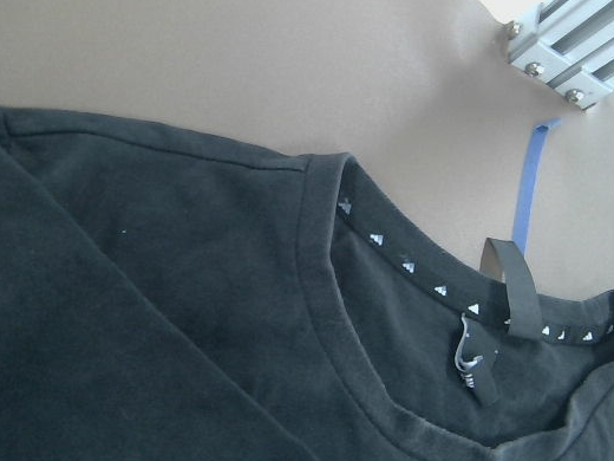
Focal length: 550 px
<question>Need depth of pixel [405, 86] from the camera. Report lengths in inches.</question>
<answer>11.6 in</answer>
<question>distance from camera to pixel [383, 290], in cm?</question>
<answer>24.6 cm</answer>
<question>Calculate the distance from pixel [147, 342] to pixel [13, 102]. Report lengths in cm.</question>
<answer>10.5 cm</answer>
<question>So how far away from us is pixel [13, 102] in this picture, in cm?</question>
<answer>21.1 cm</answer>
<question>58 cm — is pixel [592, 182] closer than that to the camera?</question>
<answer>yes</answer>
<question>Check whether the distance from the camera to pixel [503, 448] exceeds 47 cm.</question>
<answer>no</answer>
